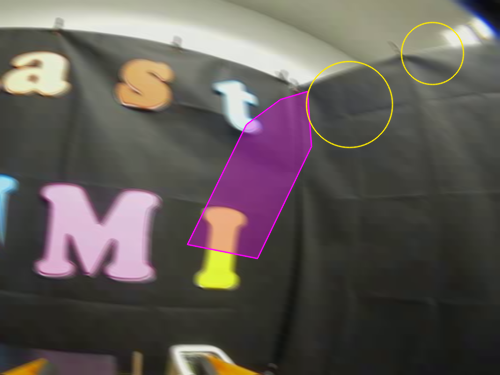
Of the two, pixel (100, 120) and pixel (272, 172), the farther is pixel (272, 172).
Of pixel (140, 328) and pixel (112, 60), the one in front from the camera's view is pixel (140, 328).
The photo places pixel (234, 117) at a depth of 124.7cm.
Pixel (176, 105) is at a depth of 110.0cm.
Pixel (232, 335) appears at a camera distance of 97.2cm.
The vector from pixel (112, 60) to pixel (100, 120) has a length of 33.9cm.
